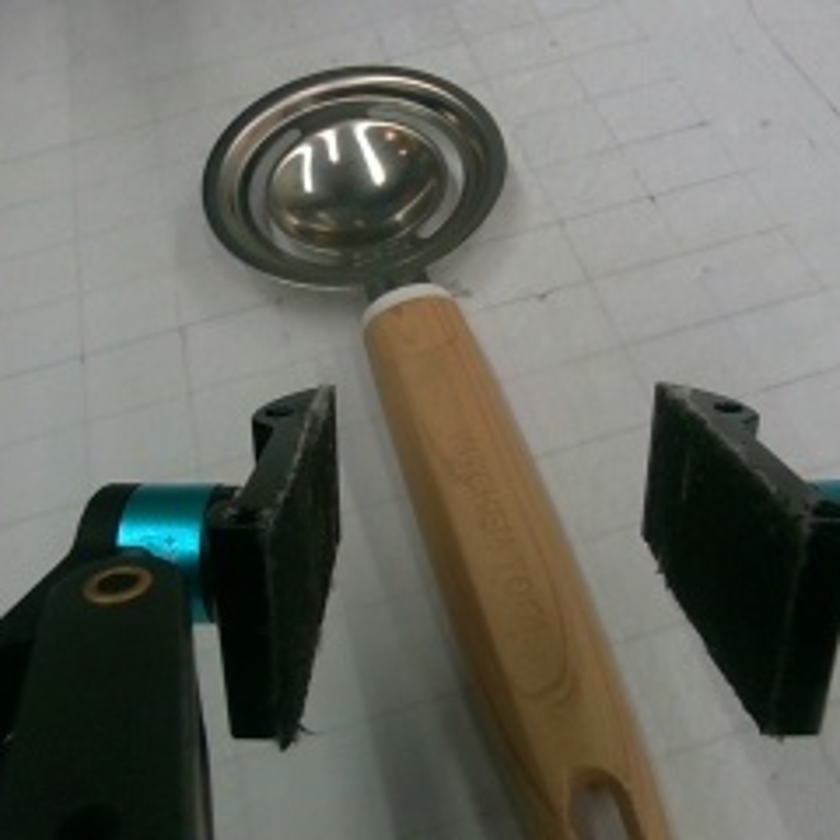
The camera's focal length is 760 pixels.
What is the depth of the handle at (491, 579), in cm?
12.6
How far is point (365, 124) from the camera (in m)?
0.20
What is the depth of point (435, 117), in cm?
19.2
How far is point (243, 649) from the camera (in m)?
0.07
